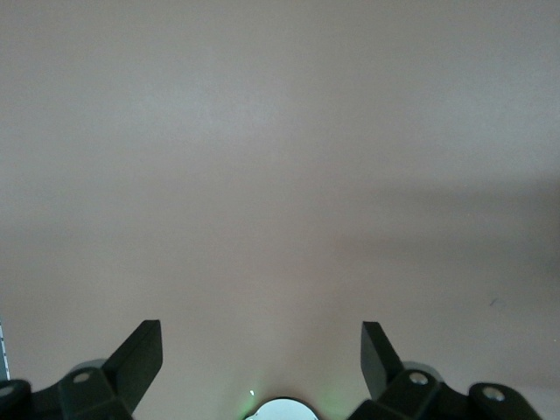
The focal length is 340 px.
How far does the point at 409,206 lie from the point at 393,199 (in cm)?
3.3

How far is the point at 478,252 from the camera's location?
0.62 m

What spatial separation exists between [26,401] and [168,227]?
0.60m

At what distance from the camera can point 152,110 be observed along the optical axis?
24.81 inches

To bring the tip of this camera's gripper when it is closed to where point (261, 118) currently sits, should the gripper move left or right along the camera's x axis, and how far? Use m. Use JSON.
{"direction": "left", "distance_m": 0.029}

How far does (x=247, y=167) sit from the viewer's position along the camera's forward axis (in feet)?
2.08

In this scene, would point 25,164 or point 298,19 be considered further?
point 25,164

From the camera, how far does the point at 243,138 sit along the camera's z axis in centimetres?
62.3

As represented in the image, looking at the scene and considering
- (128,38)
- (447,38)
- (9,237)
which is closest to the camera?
(447,38)

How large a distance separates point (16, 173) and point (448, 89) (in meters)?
0.84

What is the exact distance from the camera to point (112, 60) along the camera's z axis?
619mm

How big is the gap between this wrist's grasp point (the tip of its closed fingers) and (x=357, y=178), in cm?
49.1

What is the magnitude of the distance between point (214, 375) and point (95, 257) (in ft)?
1.17

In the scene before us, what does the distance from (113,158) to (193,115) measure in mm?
184

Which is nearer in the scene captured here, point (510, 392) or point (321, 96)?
point (510, 392)

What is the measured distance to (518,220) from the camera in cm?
60.3

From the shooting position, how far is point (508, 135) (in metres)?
0.58

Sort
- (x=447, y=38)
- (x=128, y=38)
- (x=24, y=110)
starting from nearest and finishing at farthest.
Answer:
(x=447, y=38) < (x=128, y=38) < (x=24, y=110)

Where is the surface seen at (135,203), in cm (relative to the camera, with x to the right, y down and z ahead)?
(-29.3, -2.1, 67.0)

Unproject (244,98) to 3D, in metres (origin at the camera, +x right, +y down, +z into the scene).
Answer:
(-0.069, -0.207, 0.608)

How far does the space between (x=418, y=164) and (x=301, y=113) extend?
8.97 inches

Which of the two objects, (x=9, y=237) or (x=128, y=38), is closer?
(x=128, y=38)

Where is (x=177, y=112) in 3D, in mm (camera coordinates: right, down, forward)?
(-196, -188, 626)

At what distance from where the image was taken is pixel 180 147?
0.64 meters

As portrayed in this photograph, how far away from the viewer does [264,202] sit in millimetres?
643

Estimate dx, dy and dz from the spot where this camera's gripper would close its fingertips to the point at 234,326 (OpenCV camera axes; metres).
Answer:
(-0.089, 0.172, 0.539)

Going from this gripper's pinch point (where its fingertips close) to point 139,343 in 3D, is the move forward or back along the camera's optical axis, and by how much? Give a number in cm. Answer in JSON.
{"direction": "back", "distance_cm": 3.5}
